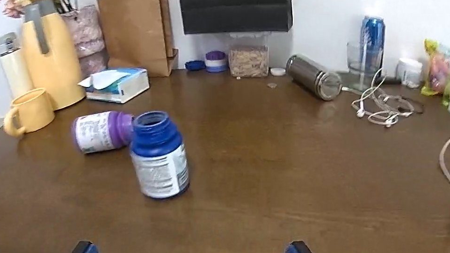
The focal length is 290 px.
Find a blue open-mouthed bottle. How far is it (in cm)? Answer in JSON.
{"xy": [160, 156], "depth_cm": 31.9}
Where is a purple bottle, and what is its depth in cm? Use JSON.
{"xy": [101, 132], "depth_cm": 43.0}
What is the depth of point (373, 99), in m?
0.520
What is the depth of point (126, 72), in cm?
64.6
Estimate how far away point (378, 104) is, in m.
0.501
